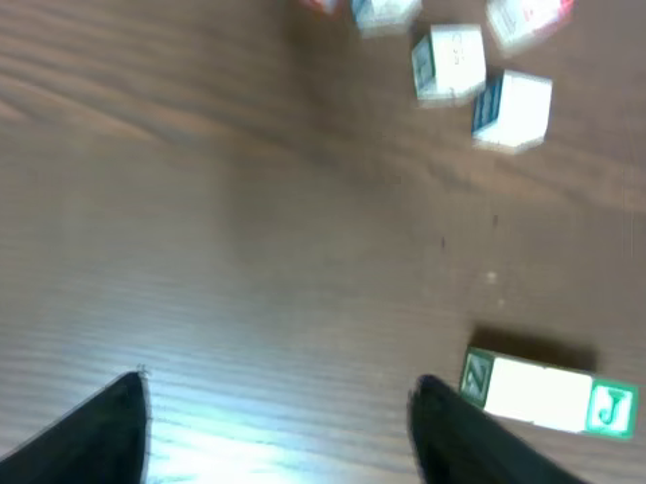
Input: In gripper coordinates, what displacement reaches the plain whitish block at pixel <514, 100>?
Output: Right by 5.1 inches, up by 1.5 inches and forward by 7.0 inches.
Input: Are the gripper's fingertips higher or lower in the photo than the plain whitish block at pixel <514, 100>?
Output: Lower.
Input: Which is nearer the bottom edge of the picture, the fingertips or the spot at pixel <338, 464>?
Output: The spot at pixel <338, 464>.
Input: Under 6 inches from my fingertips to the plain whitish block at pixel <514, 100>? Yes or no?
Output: No.
